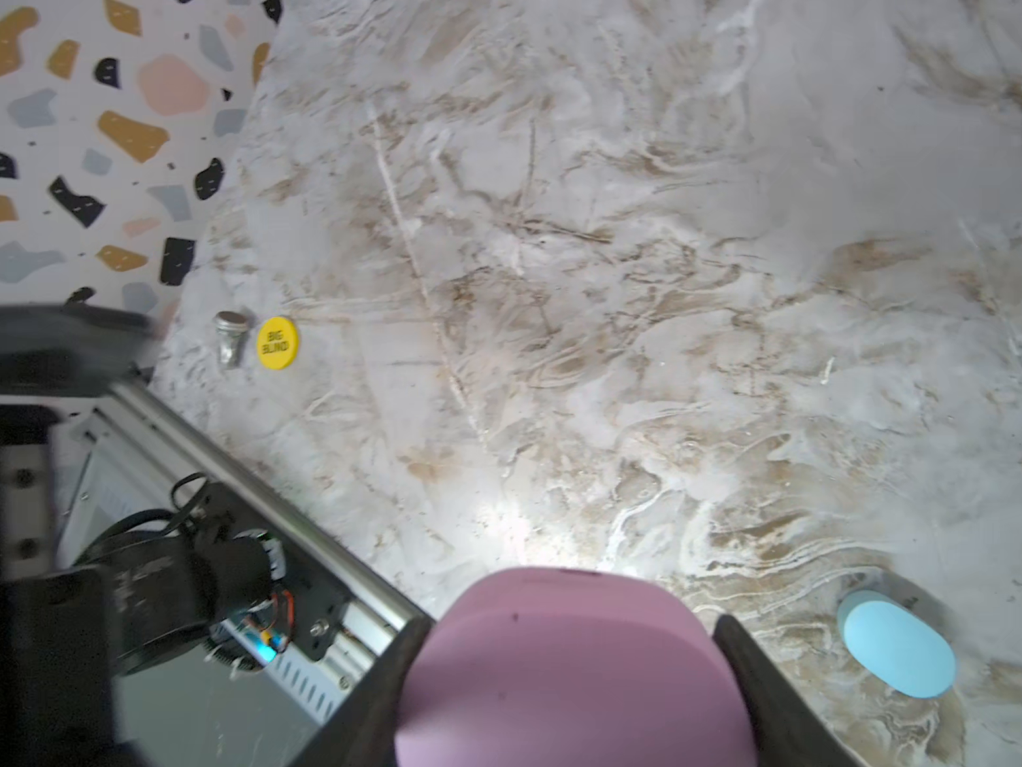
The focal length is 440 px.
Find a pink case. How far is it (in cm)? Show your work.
Location: (570, 652)
Endpoints: (406, 676), (734, 676)
Span in pixels = 734 - 406 = 328 px
True span: about 5.4 cm
Distance from the camera = focal length * true span / span in pixels = 440 * 5.4 / 328 = 7.2 cm
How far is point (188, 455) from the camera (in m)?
0.472
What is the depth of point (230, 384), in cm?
46.1
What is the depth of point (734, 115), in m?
0.324
